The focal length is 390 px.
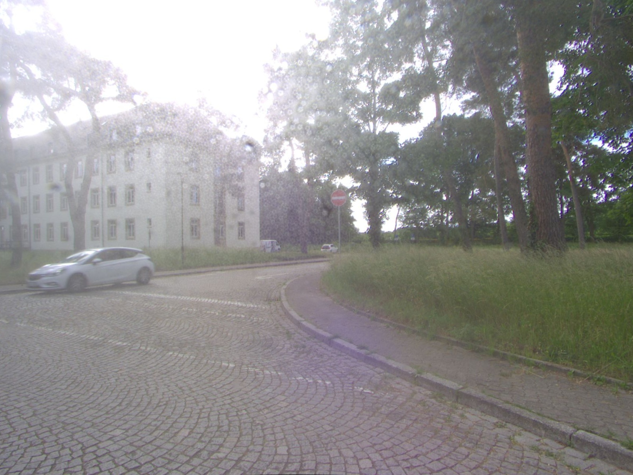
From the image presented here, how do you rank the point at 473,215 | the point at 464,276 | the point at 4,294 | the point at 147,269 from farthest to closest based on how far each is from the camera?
the point at 473,215 → the point at 147,269 → the point at 4,294 → the point at 464,276

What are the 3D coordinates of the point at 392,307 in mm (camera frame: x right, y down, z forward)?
(1451, 1294, 7547)

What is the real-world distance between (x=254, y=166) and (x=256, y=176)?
131 centimetres

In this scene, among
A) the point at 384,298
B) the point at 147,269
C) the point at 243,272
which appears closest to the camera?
the point at 384,298

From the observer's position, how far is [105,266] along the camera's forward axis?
43.2ft

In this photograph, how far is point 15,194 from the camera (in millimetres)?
19408

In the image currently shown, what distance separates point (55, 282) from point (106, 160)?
3511 centimetres

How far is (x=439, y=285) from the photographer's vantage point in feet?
22.9

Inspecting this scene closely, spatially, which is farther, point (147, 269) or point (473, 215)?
point (473, 215)

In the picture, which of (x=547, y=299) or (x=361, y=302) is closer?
(x=547, y=299)

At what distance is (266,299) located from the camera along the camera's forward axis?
1151cm

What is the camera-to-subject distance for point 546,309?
541cm

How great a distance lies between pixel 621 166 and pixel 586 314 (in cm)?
1222

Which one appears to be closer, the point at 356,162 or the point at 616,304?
the point at 616,304

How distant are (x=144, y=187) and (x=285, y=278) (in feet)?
89.9

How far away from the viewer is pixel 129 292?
479 inches

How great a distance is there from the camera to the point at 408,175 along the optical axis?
1763 centimetres

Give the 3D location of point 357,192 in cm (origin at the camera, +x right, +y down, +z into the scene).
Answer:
(190, -200, 1835)

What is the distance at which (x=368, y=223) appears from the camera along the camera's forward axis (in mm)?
19454

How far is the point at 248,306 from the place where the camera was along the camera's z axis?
32.5ft

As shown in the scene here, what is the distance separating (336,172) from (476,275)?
523 inches

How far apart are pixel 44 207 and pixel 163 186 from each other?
21334 millimetres

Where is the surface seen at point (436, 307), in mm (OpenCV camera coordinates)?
(2074, 1175, 6879)
